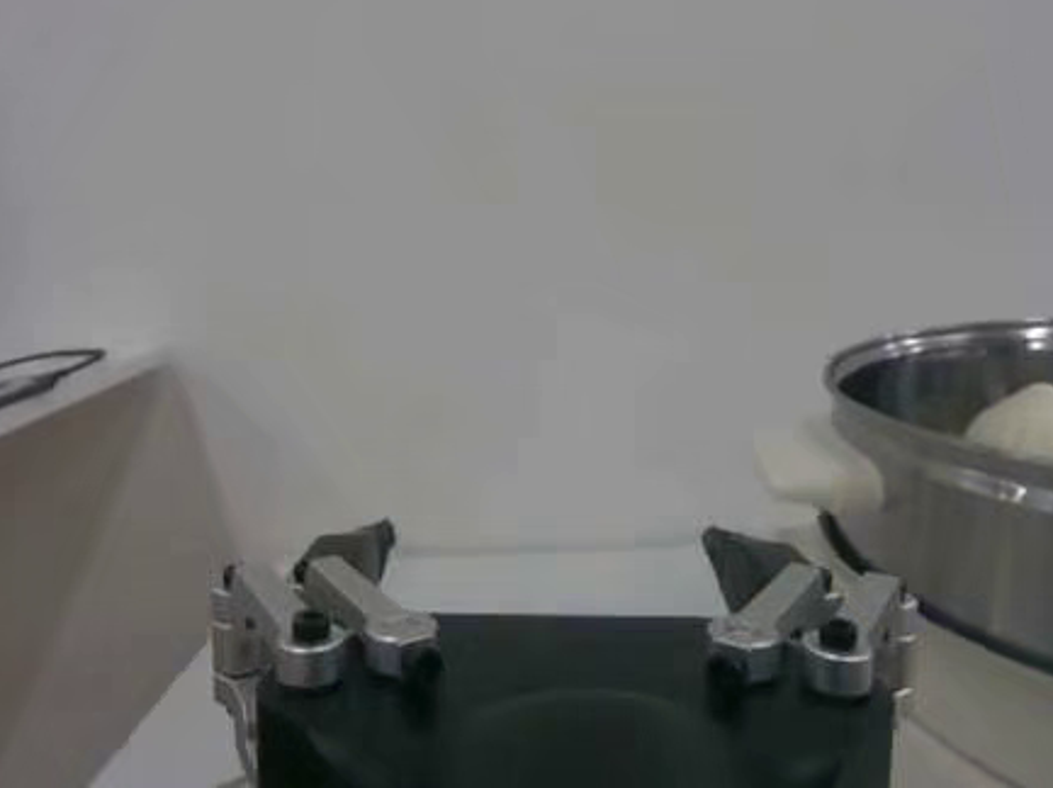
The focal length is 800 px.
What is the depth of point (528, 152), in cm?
65.7
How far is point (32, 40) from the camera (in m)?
0.676
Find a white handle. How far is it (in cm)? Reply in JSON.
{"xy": [818, 473], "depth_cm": 32.8}
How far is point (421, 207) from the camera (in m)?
0.672
